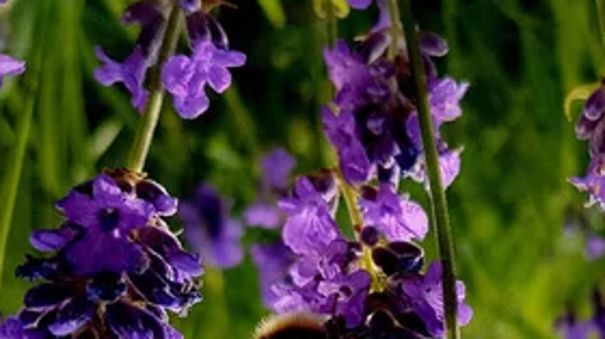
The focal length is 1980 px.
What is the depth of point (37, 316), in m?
0.17
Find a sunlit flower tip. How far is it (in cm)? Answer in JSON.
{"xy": [102, 294], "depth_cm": 16.9}
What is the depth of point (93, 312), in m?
0.17
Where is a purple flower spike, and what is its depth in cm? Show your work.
Location: (180, 65)
Endpoints: (98, 68), (245, 55)
Span in the image = sqrt((245 - 98)^2 + (68 - 55)^2) = 148 px
Real span: about 1.4 cm
Distance from the camera = focal length * real span / span in the image = 1980 * 1.4 / 148 = 18.7 cm
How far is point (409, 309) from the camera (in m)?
0.18
